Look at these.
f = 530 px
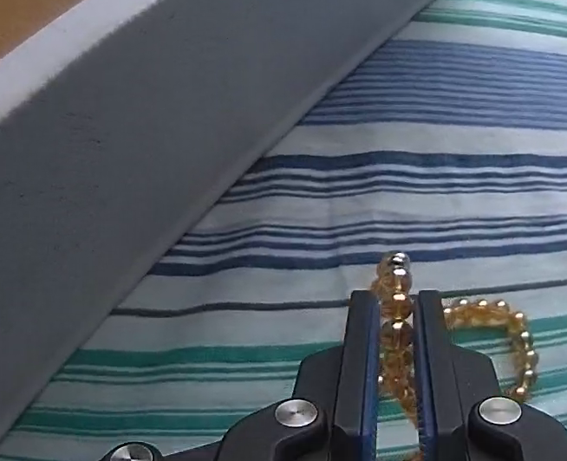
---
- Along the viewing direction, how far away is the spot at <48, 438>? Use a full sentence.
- The camera is separated from the spot at <48, 438> by 0.153 m.
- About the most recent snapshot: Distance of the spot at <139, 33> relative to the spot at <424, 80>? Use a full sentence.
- The vector from the spot at <424, 80> to the spot at <139, 33> has a length of 0.155 m.
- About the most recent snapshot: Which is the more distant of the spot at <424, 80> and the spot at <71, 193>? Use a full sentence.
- Of the pair the spot at <424, 80> and the spot at <71, 193>, the one farther out is the spot at <424, 80>.
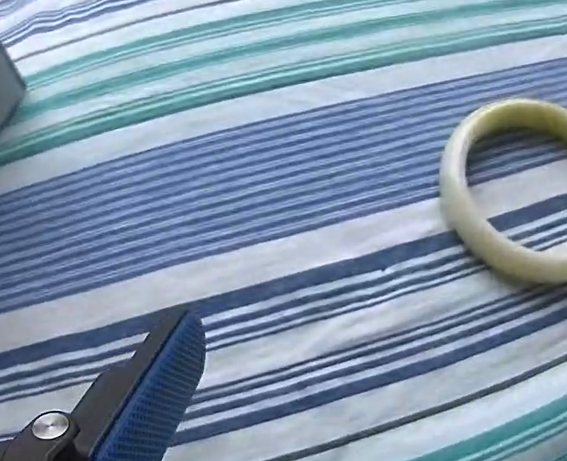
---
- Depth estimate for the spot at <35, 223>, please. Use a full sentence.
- Looking through the camera, the spot at <35, 223> is about 0.202 m away.
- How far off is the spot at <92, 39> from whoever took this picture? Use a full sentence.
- Seen from the camera, the spot at <92, 39> lies at a depth of 0.242 m.
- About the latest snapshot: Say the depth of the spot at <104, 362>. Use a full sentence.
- The estimated depth of the spot at <104, 362> from the camera is 0.177 m.
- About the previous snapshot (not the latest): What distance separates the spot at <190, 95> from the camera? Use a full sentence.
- The spot at <190, 95> appears at a camera distance of 0.138 m.
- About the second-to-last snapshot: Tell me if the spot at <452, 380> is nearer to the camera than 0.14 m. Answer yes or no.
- Yes.
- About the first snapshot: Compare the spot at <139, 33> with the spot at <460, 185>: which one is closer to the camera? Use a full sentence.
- Comparing the spot at <139, 33> and the spot at <460, 185>, the smaller distance from the camera belongs to the spot at <139, 33>.
